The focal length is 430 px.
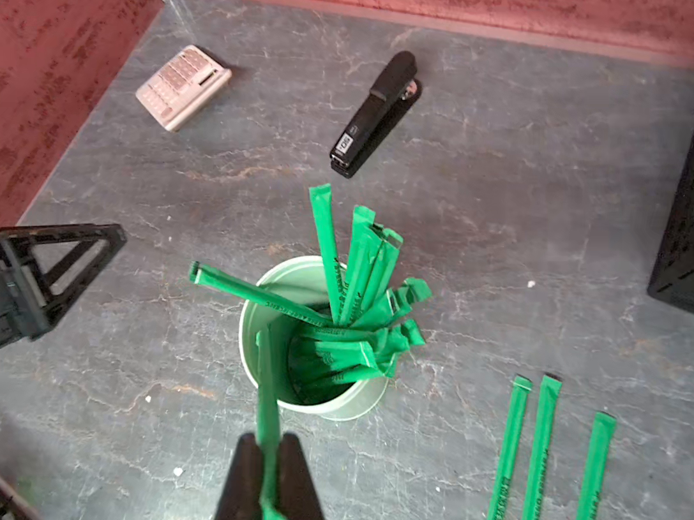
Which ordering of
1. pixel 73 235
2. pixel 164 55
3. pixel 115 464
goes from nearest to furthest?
pixel 73 235, pixel 115 464, pixel 164 55

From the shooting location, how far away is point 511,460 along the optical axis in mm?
420

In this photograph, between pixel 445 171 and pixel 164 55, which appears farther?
pixel 164 55

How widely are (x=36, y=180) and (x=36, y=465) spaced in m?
0.415

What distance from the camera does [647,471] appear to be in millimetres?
412

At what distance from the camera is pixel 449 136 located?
531mm

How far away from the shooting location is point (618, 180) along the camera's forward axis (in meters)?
0.491

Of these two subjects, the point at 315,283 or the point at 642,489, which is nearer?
the point at 315,283

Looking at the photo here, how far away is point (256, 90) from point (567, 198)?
40.7 centimetres

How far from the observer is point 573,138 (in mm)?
513

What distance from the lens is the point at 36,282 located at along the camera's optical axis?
25.0 cm

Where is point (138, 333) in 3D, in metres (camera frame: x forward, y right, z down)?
(0.496, -0.254, 0.083)

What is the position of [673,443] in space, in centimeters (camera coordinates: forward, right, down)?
(41.7, 25.9, 13.6)

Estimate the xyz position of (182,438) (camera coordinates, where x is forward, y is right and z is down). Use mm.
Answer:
(454, -178, 177)

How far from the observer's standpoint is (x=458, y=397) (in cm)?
44.2

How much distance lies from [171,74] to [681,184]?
630mm

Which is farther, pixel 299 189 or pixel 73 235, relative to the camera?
pixel 299 189

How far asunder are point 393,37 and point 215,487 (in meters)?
0.560

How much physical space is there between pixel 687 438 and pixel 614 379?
58mm

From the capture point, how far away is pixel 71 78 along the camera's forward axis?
24.74 inches

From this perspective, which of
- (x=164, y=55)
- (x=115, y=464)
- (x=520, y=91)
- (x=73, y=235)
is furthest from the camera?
(x=164, y=55)

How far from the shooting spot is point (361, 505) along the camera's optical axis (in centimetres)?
42.1

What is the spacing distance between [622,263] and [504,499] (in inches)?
9.21
